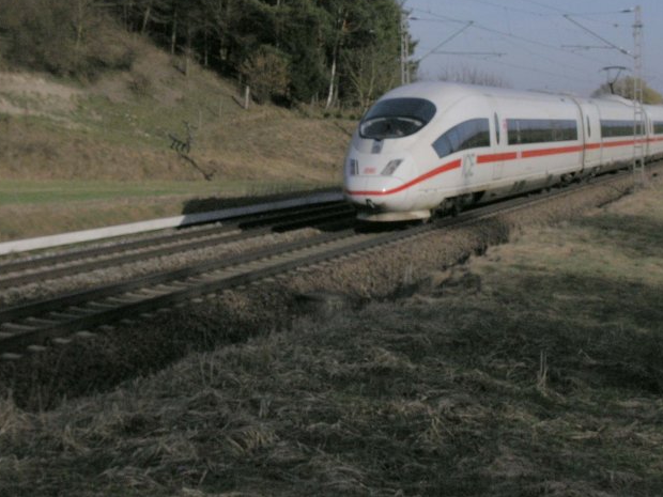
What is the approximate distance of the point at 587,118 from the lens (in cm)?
3102

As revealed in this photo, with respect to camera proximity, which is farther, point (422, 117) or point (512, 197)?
point (512, 197)

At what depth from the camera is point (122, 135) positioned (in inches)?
1673

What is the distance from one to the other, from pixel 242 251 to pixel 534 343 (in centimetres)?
973

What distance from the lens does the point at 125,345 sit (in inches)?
413

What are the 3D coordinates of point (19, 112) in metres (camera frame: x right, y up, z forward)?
(-13.71, 6.03, 41.65)

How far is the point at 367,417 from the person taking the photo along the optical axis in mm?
6182

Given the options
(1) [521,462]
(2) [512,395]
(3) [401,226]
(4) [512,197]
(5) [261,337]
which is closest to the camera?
(1) [521,462]

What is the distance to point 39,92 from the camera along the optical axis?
147 feet

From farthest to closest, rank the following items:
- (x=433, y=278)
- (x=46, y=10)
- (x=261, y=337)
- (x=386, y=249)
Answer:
(x=46, y=10) > (x=386, y=249) > (x=433, y=278) > (x=261, y=337)

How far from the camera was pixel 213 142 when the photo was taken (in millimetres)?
42821

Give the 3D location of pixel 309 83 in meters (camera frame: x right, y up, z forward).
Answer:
(-1.38, 10.38, 57.74)

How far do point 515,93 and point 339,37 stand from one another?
36.1 m

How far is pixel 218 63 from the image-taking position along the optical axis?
63561 mm

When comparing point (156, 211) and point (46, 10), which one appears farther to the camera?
point (46, 10)

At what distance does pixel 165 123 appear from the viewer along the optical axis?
154ft

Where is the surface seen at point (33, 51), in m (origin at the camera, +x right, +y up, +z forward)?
(-14.72, 9.79, 46.54)

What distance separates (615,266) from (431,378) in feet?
22.9

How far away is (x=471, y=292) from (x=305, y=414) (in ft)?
18.3

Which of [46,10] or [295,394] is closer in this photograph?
[295,394]

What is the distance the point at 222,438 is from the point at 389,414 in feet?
3.77

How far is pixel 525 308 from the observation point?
399 inches

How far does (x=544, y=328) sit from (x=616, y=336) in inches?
29.1
